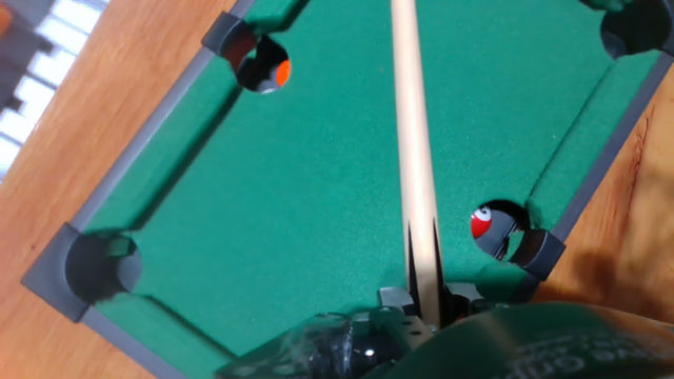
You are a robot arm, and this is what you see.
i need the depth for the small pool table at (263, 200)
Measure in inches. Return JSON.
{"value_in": 11.0}
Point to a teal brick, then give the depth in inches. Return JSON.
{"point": null, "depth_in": null}
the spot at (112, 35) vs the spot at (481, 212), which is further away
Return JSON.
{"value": "spot at (112, 35)"}
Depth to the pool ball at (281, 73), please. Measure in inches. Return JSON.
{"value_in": 12.3}
